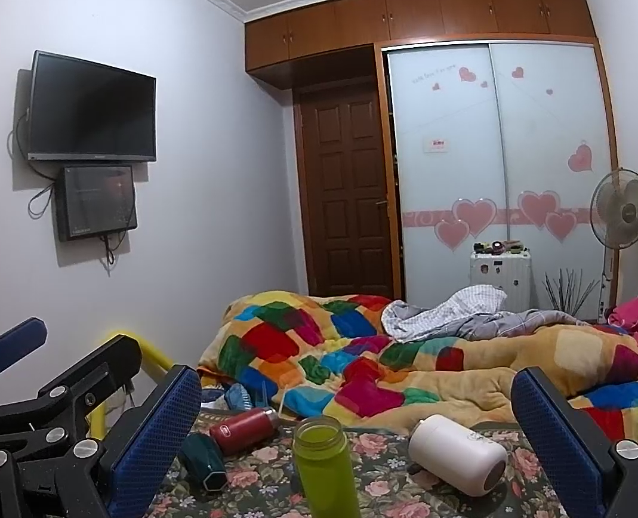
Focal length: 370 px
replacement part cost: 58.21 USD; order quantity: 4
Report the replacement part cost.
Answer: 58.21 USD
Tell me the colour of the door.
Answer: The door is brown.
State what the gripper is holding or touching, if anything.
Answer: Nothing; the jaws are open.
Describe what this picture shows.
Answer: An open gripper faces a bedroom with several bottles or cups on a floral surface, a patchwork blanket behind them, a wall-mounted screen, a wooden door and a wardrobe decorated with hearts.
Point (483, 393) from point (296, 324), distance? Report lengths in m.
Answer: 0.64
